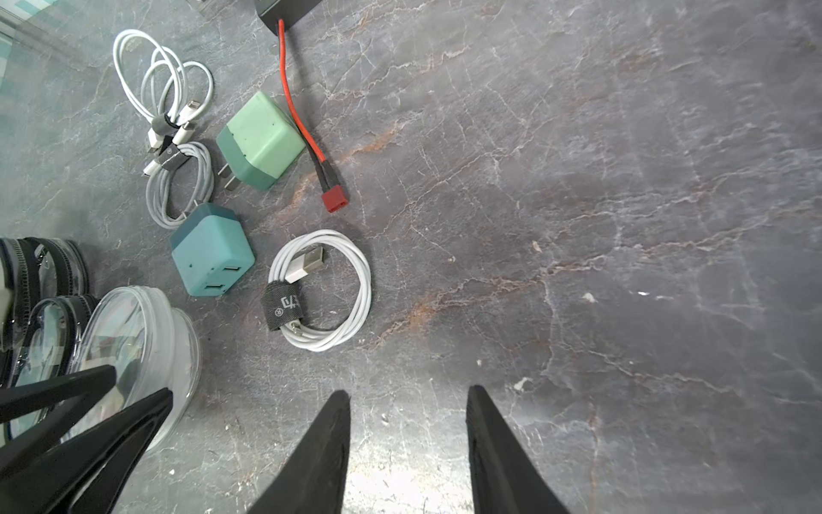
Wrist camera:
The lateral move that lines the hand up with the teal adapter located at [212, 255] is 12.1 centimetres left.
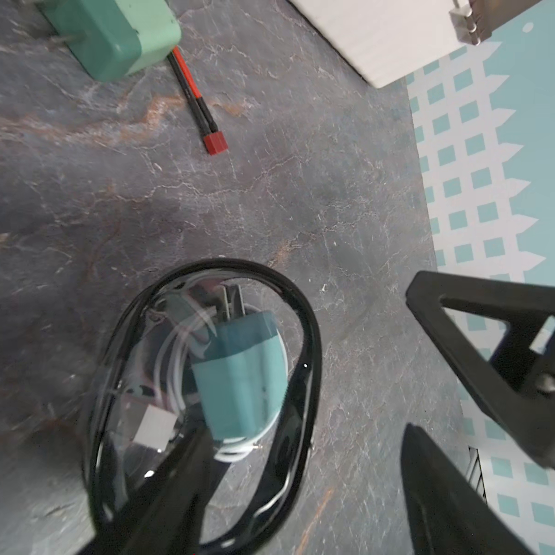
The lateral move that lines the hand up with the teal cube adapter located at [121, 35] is 7.7 centimetres left.
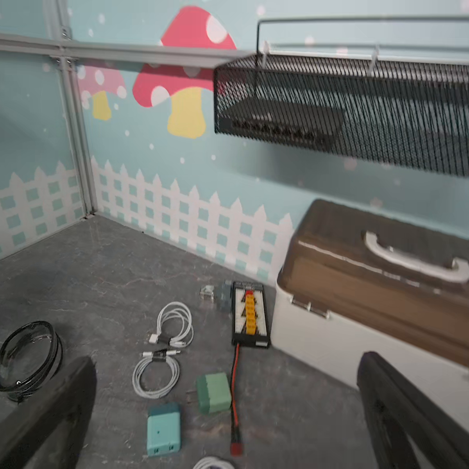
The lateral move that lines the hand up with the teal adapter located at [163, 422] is 7.8 centimetres left.
